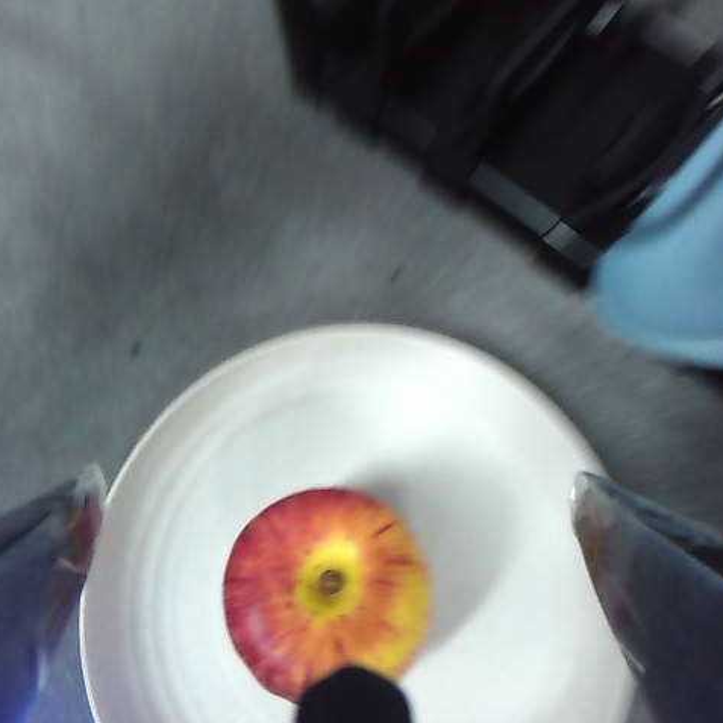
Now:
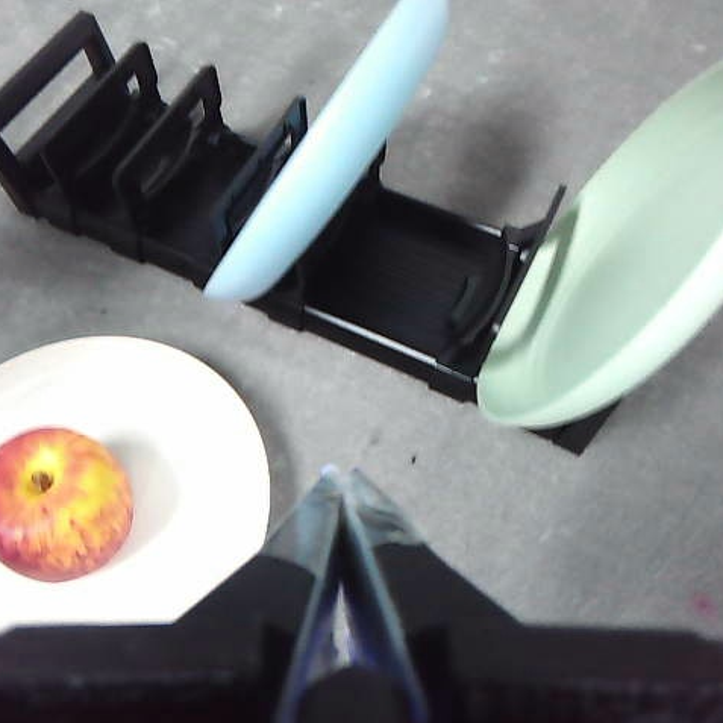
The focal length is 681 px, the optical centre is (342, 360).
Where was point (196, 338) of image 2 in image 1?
[523, 345]
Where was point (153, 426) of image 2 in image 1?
[458, 473]
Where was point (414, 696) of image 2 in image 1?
on the gripper
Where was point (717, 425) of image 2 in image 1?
out of view
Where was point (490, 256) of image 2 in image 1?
out of view
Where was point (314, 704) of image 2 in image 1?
on the gripper
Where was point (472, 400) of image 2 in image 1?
out of view
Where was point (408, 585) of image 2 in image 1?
on the gripper
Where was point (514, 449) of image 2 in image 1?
out of view
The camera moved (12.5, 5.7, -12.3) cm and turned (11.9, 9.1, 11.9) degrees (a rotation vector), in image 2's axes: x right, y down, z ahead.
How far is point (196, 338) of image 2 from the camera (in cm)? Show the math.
Match in image 1: (523, 345)
Lens distortion: small
Corrected for the turn = (523, 345) rotated by (-11.9, -9.1, -11.9) degrees = (421, 460)
Parallax in x = 421 - 196 = 225 px
Pixels from centre = 421 - 342 = 79 px
Depth = (focal length · move right - pixels from centre · move ahead) / parallax = (681 · 12.5 - 79 · (-12.3)) / 225 = (8512.5 - (-971.7)) / 225 = 9484.2 / 225 = 42.2 cm
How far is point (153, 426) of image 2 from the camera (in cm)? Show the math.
Match in image 1: (458, 473)
Lens distortion: small
Corrected for the turn = (458, 473) rotated by (-11.9, -9.1, -11.9) degrees = (389, 605)
Parallax in x = 389 - 153 = 236 px
Pixels from centre = 389 - 342 = 47 px
Depth = (focal length · move right - pixels from centre · move ahead) / parallax = (681 · 12.5 - 47 · (-12.3)) / 236 = (8512.5 - (-578.1)) / 236 = 9090.6 / 236 = 38.5 cm
